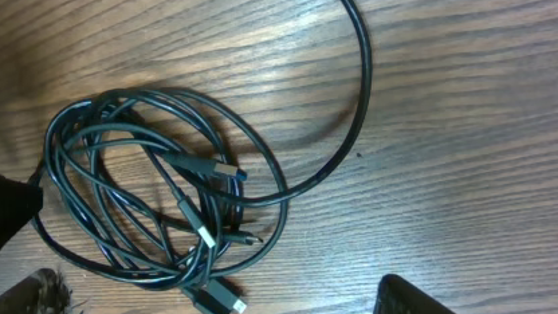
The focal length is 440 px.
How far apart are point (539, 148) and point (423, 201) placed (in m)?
0.06

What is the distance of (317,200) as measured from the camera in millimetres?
249

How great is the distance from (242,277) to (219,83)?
0.402 feet

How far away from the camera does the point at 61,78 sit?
25.4cm

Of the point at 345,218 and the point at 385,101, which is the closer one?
the point at 385,101

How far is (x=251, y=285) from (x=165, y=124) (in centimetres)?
11.4

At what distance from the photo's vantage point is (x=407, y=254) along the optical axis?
24.9 centimetres

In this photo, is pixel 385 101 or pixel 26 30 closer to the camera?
pixel 385 101

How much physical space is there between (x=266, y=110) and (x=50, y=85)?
0.14 meters

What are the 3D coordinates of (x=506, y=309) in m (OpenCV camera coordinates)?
(0.119, 0.080, 0.249)

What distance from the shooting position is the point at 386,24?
21.1 centimetres

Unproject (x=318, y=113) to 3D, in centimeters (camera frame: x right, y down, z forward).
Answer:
(2.0, -2.3, 23.2)

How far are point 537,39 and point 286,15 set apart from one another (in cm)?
11.2

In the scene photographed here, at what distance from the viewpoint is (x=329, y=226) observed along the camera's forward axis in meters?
0.25

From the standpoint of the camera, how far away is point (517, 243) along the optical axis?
235mm

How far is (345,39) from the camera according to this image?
0.711ft

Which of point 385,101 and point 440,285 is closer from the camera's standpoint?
point 385,101

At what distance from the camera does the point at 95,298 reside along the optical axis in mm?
309

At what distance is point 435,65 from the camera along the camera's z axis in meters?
0.21

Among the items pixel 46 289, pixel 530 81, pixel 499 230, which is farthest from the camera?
pixel 499 230

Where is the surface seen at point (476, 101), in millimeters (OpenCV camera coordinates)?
(92, -27, 216)

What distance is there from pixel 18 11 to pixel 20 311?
0.24 metres

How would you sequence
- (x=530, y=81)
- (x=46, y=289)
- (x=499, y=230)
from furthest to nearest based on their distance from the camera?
(x=499, y=230)
(x=530, y=81)
(x=46, y=289)
